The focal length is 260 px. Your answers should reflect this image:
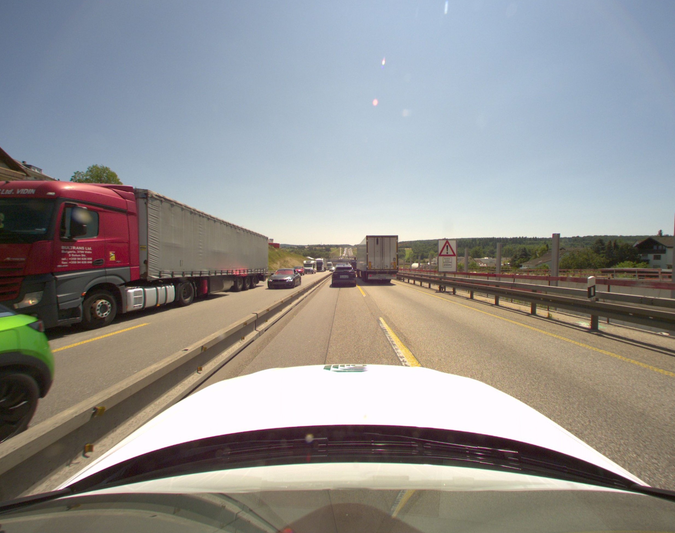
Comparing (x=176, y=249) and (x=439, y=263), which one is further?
(x=439, y=263)

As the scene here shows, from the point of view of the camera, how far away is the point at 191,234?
1086cm

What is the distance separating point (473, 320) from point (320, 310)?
4.58 m

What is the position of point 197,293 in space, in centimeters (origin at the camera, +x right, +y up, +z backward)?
(-604, -114, -1152)

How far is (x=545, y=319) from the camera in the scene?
281 inches

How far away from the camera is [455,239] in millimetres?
15548

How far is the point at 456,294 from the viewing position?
44.4 ft

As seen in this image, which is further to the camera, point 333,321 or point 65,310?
point 333,321

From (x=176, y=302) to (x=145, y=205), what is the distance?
140 inches

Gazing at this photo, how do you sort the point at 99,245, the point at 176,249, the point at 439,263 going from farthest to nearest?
the point at 439,263, the point at 176,249, the point at 99,245

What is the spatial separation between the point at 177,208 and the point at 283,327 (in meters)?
6.84

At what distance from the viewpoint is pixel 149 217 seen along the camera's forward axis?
28.1 feet

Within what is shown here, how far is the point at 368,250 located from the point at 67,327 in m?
19.3

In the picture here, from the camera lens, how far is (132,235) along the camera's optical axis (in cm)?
794

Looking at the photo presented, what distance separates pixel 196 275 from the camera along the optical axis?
11267 millimetres

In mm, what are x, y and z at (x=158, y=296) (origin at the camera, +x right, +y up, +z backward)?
(-5931, -988, -8902)

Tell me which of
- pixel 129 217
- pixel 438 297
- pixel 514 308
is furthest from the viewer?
pixel 438 297

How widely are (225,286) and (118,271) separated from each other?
6.69m

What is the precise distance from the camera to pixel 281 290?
17157 mm

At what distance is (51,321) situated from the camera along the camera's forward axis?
2.72 m

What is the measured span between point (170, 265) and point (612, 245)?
104 metres

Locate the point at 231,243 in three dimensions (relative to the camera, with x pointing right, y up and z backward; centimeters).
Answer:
(-587, 123, -1474)

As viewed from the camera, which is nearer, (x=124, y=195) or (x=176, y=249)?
(x=124, y=195)
